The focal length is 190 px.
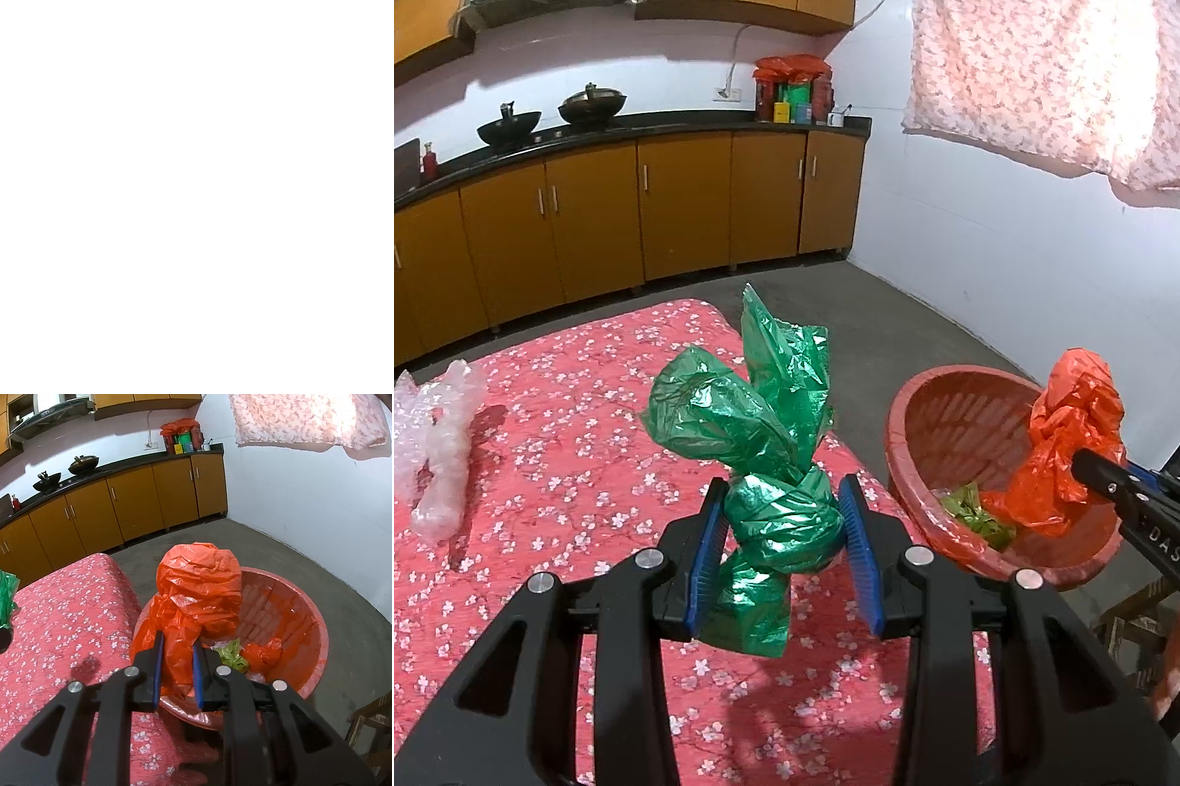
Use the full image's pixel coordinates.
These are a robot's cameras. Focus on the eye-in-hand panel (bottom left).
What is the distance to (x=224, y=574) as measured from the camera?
4.75 inches

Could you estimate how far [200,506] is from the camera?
68.19 inches

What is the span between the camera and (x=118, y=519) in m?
1.437

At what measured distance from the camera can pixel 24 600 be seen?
34.0 cm

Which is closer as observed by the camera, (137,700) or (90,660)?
(137,700)

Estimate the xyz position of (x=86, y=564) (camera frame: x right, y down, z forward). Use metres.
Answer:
(-0.293, -0.071, 0.431)

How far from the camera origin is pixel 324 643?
0.638ft

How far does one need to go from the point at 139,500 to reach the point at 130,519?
0.190 meters

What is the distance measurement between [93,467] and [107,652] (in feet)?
5.878

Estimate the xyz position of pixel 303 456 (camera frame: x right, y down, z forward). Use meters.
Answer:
(0.731, -0.857, 0.813)

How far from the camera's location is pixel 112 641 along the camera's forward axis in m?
0.233

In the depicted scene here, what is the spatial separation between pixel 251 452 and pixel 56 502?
1.665m

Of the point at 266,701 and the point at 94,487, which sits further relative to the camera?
the point at 94,487

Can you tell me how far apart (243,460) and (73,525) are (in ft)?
5.226

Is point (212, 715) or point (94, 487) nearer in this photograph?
point (212, 715)

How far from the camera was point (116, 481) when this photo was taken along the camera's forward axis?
1.239 metres

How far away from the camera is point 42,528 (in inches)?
43.48

